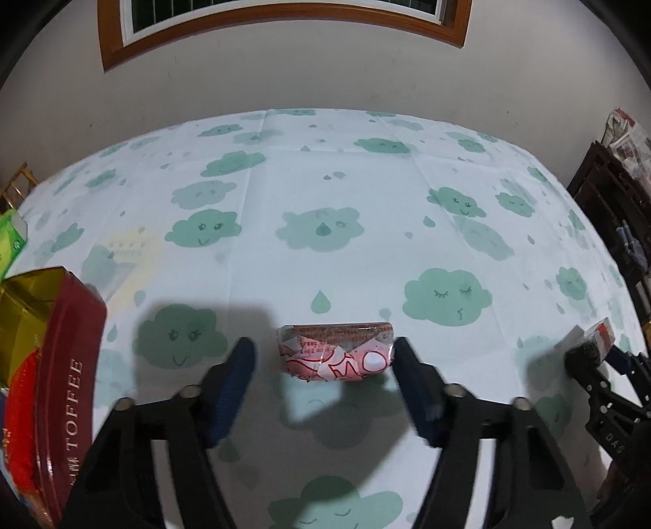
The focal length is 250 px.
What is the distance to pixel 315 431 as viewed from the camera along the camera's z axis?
0.361 feet

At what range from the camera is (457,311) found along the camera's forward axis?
0.502ft

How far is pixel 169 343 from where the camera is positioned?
0.130 meters

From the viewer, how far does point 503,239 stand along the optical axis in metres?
0.198

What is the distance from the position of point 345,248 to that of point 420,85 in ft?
3.562

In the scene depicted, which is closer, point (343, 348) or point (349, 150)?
point (343, 348)

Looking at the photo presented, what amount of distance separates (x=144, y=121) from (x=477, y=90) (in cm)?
153.0

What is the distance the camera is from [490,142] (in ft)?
1.182

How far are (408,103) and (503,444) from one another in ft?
3.907

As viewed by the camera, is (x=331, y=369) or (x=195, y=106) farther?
(x=195, y=106)

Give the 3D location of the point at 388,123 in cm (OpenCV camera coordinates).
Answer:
(10.0, -23.8, 33.0)

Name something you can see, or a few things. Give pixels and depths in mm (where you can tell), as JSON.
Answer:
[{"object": "pink-and-white wrapped snack", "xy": [336, 352], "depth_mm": 103}, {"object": "open red toffee tin", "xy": [61, 366]}, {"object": "table", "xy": [366, 171], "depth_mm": 238}]

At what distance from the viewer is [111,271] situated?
6.11 inches

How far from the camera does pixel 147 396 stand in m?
0.109

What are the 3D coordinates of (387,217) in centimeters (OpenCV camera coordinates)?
(5.2, -5.0, 20.0)

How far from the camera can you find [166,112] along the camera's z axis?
0.745 metres

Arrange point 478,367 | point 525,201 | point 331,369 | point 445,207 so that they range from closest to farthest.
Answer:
point 331,369 < point 478,367 < point 445,207 < point 525,201

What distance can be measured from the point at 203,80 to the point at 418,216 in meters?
1.039
